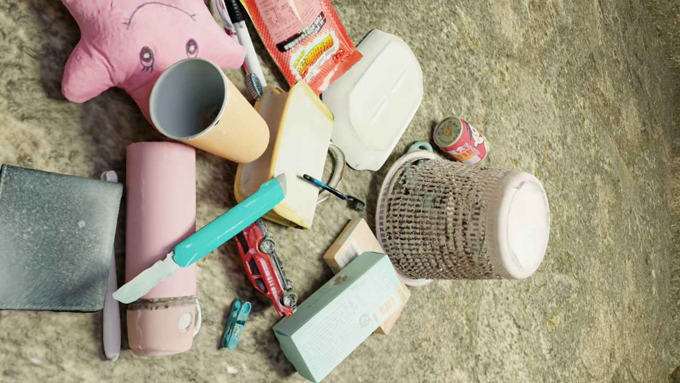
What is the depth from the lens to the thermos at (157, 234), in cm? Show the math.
Edges: (160, 142), (165, 356)
Real span across the view: about 21.2 cm
Span in the image = sqrt((165 - 160)^2 + (356 - 142)^2) = 214 px
Focal length: about 490 px
Distance from the camera = focal length * real span / span in the image = 490 * 21.2 / 214 = 48.5 cm
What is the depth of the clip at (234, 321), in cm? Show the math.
Edges: (244, 302), (228, 349)
Real span across the view: about 5.6 cm
Span in the image = sqrt((244 - 228)^2 + (349 - 302)^2) = 50 px
Distance from the camera = focal length * real span / span in the image = 490 * 5.6 / 50 = 54.9 cm
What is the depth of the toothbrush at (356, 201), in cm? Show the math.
Edges: (303, 177), (363, 208)
Real span across the view: about 9.0 cm
Span in the image = sqrt((363 - 303)^2 + (208 - 177)^2) = 68 px
Distance from the camera = focal length * real span / span in the image = 490 * 9.0 / 68 = 64.9 cm
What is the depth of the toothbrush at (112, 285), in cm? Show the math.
Edges: (108, 171), (112, 360)
Real span across the view: about 18.0 cm
Span in the image = sqrt((112 - 108)^2 + (360 - 171)^2) = 189 px
Distance from the camera = focal length * real span / span in the image = 490 * 18.0 / 189 = 46.7 cm
